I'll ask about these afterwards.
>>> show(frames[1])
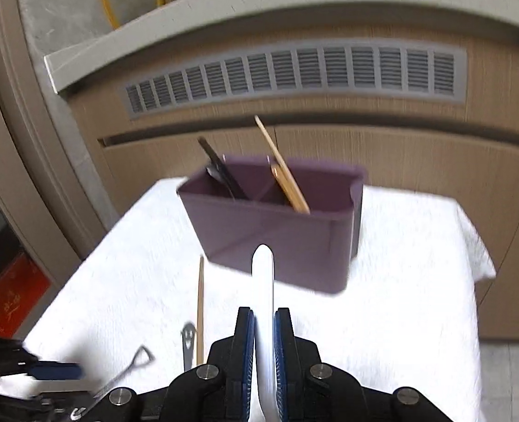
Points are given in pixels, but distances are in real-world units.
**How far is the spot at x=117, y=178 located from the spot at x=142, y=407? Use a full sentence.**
The spot at x=142, y=407 lies at a distance from the spot at x=117, y=178 of about 69.6 centimeters.

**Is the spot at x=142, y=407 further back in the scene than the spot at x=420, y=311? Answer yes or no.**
No.

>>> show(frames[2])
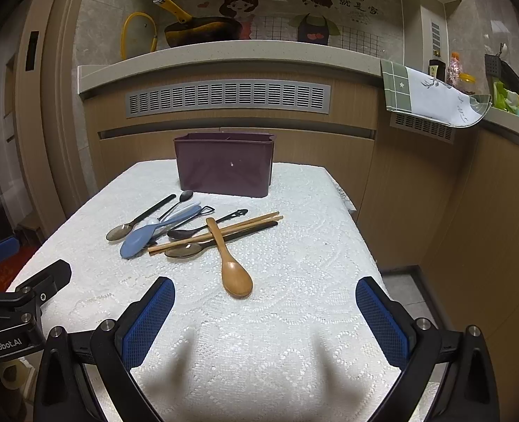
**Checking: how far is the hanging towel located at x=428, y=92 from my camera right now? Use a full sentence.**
Seen from the camera, the hanging towel located at x=428, y=92 lies at a depth of 39.6 centimeters.

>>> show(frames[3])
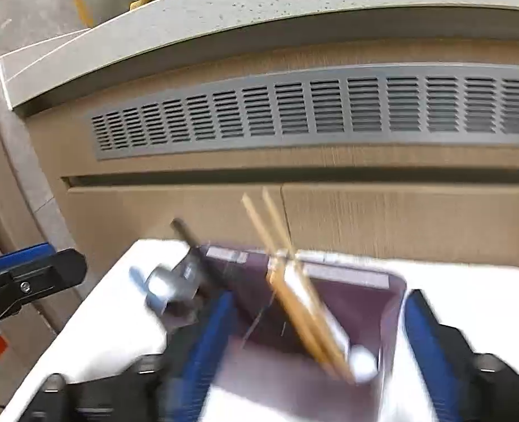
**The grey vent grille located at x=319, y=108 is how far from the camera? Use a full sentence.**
The depth of the grey vent grille located at x=319, y=108 is 33.3 centimeters.

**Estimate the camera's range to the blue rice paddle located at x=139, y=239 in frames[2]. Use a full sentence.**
The distance from the camera to the blue rice paddle located at x=139, y=239 in frames[2] is 25.4 centimeters.

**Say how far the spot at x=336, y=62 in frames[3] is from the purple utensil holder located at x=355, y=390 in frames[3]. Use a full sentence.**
The actual distance between the spot at x=336, y=62 in frames[3] and the purple utensil holder located at x=355, y=390 in frames[3] is close to 27.7 centimeters.

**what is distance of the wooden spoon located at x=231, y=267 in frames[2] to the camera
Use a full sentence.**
The camera is separated from the wooden spoon located at x=231, y=267 in frames[2] by 22.9 centimeters.

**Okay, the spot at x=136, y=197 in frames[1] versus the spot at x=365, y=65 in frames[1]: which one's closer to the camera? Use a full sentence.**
Of the spot at x=365, y=65 in frames[1] and the spot at x=136, y=197 in frames[1], the one nearer the lens is the spot at x=365, y=65 in frames[1].

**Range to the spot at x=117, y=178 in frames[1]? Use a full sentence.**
The spot at x=117, y=178 in frames[1] sits 65.8 centimeters from the camera.

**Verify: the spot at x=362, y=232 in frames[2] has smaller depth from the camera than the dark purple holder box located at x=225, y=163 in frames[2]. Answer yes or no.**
No.

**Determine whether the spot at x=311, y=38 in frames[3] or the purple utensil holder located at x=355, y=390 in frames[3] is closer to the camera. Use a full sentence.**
Measured from the camera, the closer of the spot at x=311, y=38 in frames[3] and the purple utensil holder located at x=355, y=390 in frames[3] is the purple utensil holder located at x=355, y=390 in frames[3].

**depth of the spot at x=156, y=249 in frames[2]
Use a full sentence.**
The depth of the spot at x=156, y=249 in frames[2] is 25.8 centimeters.

